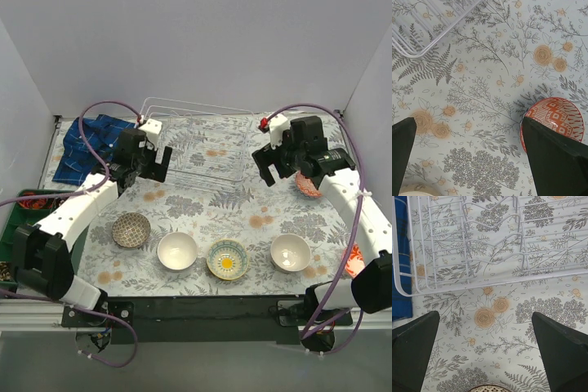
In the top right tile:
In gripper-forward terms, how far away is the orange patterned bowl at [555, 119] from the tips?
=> around 4.9 inches
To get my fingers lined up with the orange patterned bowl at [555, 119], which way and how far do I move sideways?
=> right: 6.5 inches
